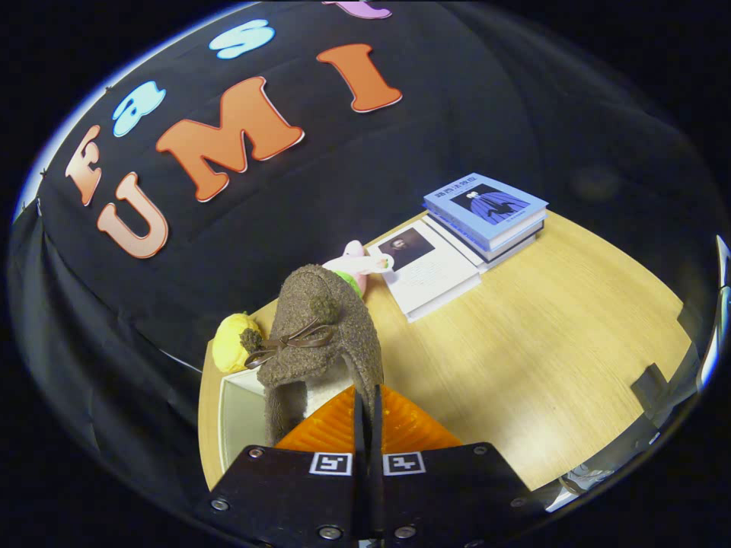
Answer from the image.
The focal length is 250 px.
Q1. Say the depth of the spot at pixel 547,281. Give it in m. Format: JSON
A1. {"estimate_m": 0.364}

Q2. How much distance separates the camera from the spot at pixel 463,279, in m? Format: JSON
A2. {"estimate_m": 0.419}

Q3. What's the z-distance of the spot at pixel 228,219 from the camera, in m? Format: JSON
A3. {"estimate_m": 0.646}

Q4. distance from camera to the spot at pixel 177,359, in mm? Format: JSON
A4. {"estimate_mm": 819}

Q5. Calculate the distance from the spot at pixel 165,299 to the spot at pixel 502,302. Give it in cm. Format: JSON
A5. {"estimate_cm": 105.6}

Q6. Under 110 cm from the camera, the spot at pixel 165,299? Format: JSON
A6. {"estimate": true}

